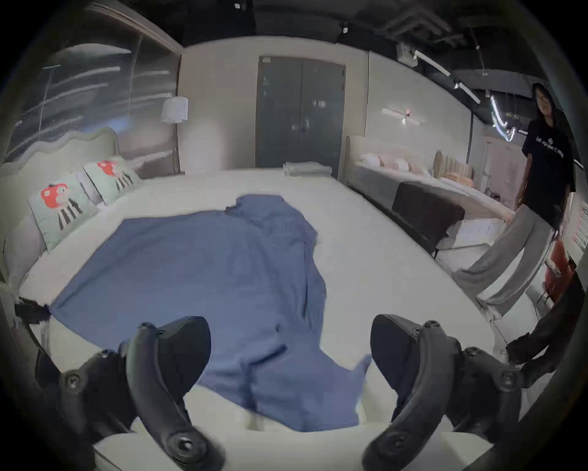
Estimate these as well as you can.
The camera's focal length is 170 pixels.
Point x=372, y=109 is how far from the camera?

About 234.8 centimetres

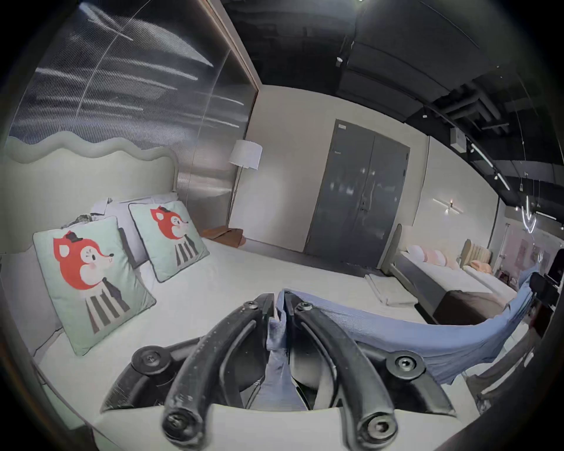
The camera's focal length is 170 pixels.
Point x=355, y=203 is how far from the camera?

About 254.0 centimetres

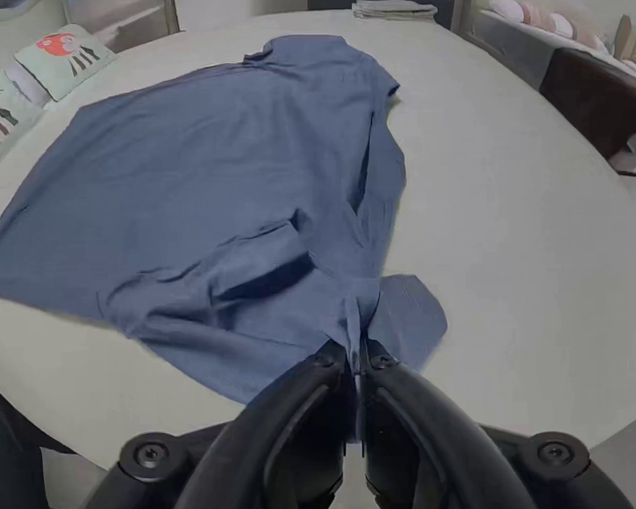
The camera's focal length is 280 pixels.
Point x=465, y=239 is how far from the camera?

About 18.9 centimetres

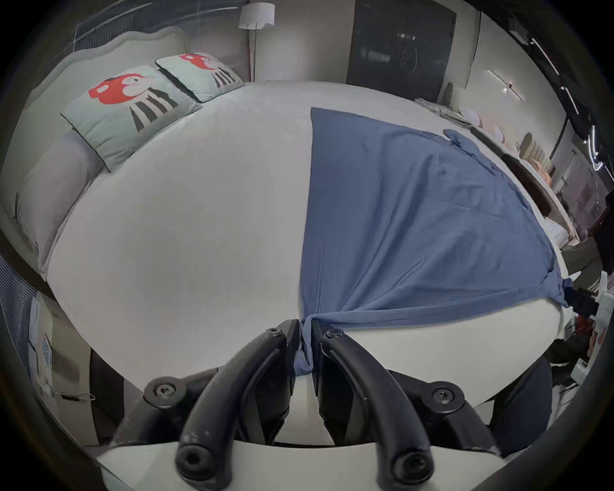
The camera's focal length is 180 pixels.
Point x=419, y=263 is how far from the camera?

About 17.2 centimetres

